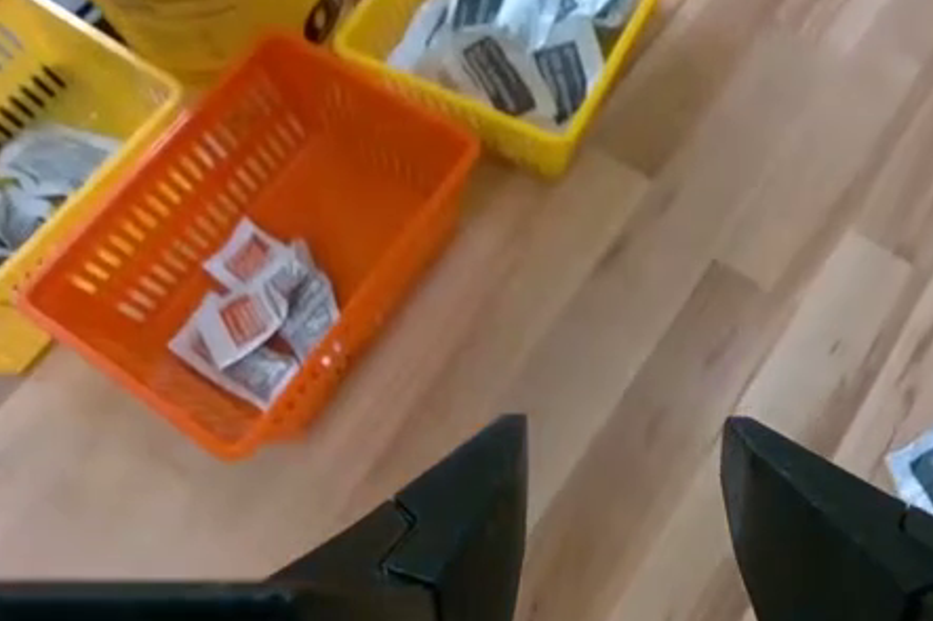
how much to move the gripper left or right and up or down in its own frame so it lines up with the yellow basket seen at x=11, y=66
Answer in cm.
left: 26.6, up: 6.6
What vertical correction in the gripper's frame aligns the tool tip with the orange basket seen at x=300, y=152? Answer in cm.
up: 2.7
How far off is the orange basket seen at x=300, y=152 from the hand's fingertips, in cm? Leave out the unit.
28.2
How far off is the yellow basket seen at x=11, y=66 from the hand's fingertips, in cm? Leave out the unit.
36.5
